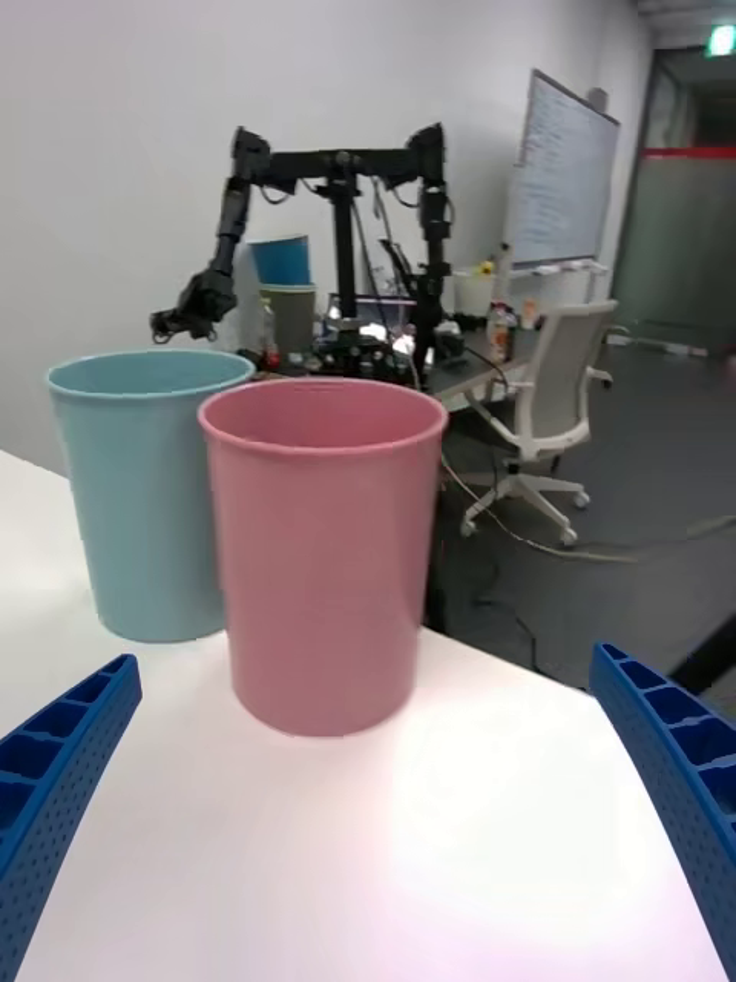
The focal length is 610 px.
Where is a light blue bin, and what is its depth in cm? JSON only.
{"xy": [137, 458], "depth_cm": 44.0}
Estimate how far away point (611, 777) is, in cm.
40.5
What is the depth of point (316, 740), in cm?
42.8
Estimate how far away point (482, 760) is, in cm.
41.5
